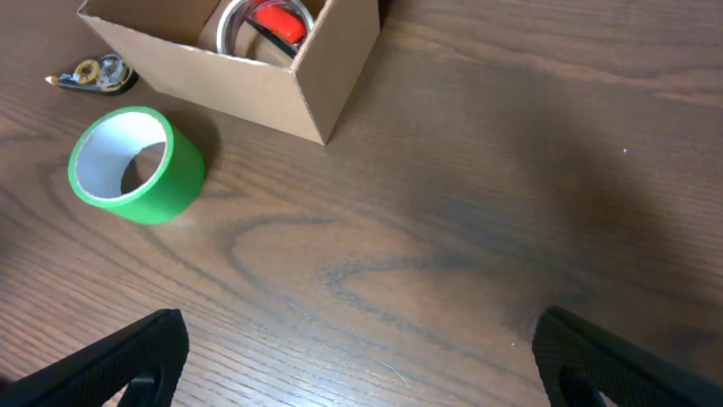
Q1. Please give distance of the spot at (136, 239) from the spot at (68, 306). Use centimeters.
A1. 7.5

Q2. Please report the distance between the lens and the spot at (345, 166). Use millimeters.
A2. 315

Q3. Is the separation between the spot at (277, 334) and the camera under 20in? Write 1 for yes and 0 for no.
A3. 1

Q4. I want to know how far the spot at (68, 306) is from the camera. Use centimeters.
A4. 30.2

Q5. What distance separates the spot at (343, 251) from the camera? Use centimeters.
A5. 29.0

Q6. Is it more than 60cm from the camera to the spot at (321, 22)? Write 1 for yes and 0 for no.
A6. 0

